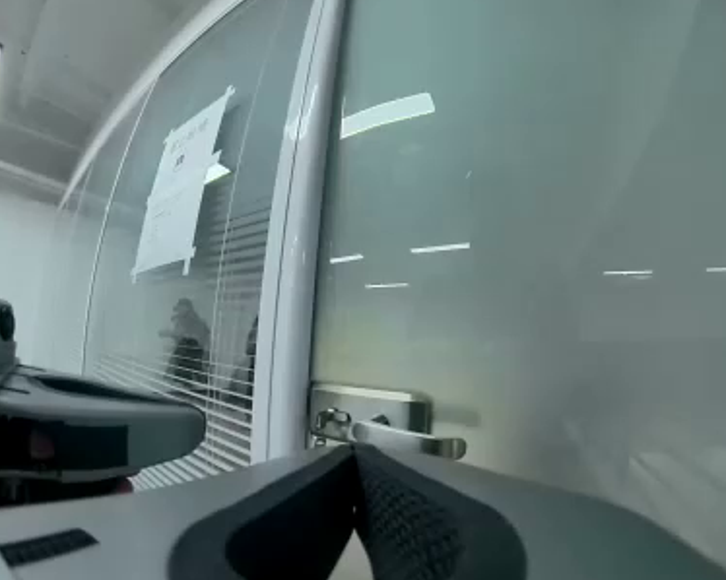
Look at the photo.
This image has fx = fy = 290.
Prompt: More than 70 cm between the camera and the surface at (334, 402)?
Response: Nope

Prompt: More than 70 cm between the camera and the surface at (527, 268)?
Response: Nope

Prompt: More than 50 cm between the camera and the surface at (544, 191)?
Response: Nope

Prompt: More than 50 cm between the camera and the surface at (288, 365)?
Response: Nope

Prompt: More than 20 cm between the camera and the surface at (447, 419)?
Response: Yep

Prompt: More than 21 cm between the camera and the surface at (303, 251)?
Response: Yep

